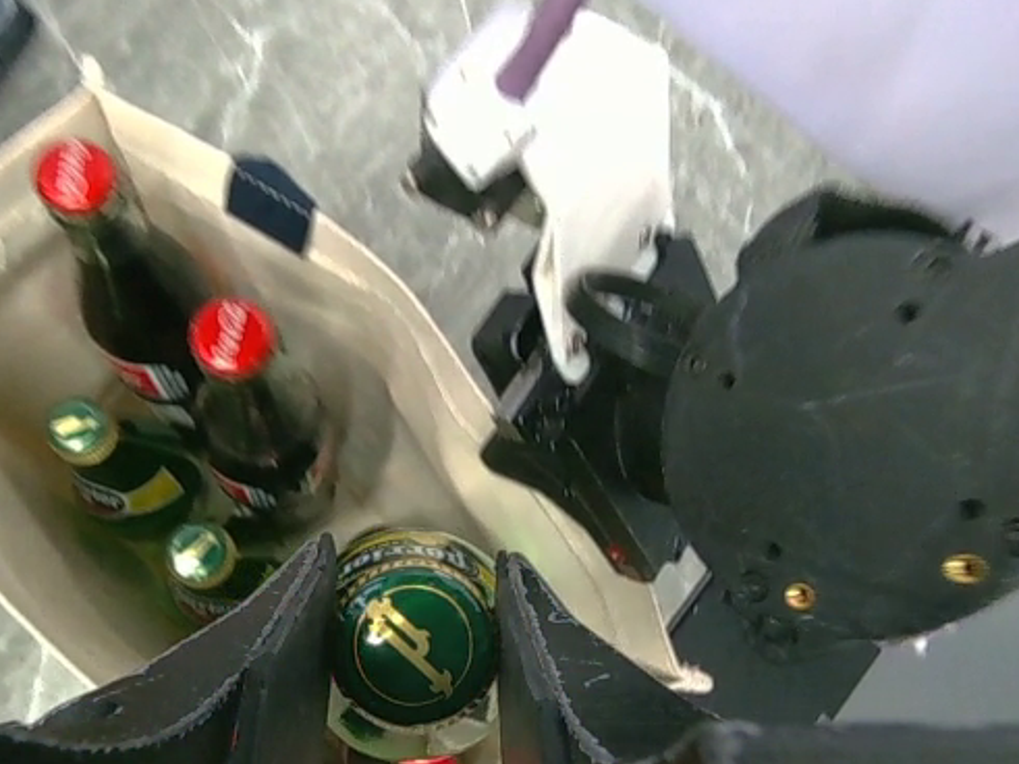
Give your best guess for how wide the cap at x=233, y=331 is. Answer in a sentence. The true width of the cap at x=233, y=331 is 2.8 centimetres.
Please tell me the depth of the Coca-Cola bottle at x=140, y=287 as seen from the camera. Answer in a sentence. Relative to the camera, the Coca-Cola bottle at x=140, y=287 sits at a depth of 33.0 centimetres.
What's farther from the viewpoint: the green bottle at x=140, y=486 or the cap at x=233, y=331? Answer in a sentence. Of the two, the green bottle at x=140, y=486 and the cap at x=233, y=331, the farther is the green bottle.
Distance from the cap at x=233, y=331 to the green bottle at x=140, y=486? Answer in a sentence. Measured in 3D, the distance from the green bottle at x=140, y=486 to the cap at x=233, y=331 is 17.5 centimetres.
